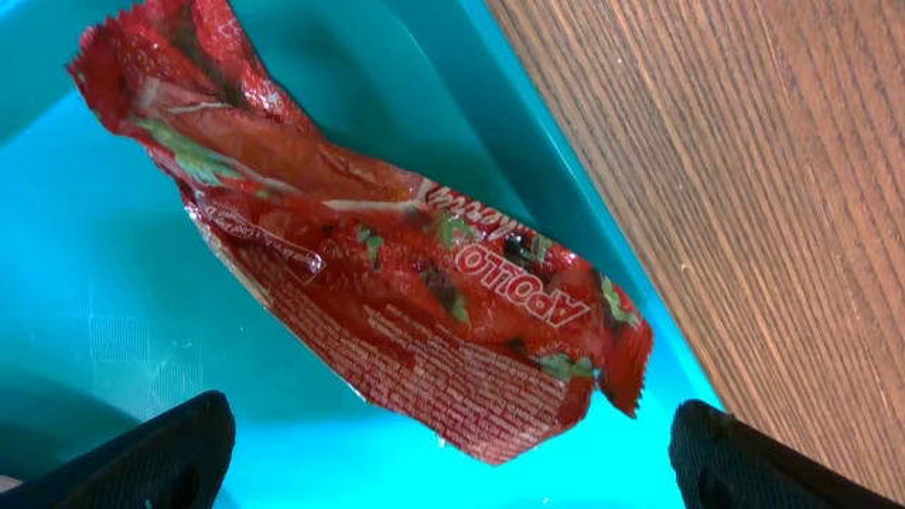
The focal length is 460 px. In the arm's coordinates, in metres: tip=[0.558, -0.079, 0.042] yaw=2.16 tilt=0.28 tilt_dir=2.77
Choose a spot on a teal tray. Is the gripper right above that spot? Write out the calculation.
Teal tray: at (136, 330)
Spot straight below the gripper: (448, 417)
Error right in the image ≈ -0.072 m
Error up in the image ≈ 0.008 m
Image right, in the arm's axes = (cos(yaw), sin(yaw)) = (cos(2.16), sin(2.16)) = (-0.556, 0.831)
Image up, in the arm's axes = (-sin(yaw), cos(yaw)) = (-0.831, -0.556)
Move = error right × image right + error up × image up = -0.072 × (-0.556, 0.831) + 0.008 × (-0.831, -0.556) = (0.033, -0.064) m
Target = tip + move = (0.558, -0.079) + (0.033, -0.064) = (0.591, -0.143) m
Distance to move = √(0.033² + (-0.064)²) = 0.072 m
Lined up (within 0.02 m)? 0.072 ≥ 0.02, so no
